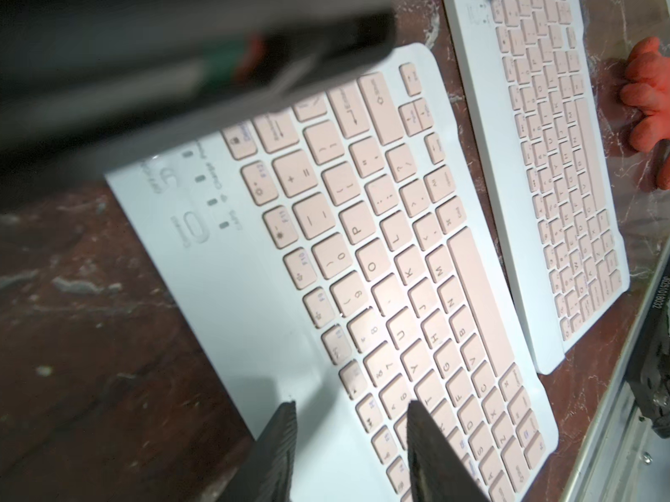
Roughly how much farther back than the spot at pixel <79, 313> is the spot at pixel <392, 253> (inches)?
1.7 in
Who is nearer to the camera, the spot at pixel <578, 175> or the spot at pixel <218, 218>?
the spot at pixel <218, 218>
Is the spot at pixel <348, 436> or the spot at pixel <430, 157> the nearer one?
the spot at pixel <348, 436>
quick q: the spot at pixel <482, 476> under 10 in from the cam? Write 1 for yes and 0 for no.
1
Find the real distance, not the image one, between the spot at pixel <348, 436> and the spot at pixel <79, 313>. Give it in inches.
4.0 in
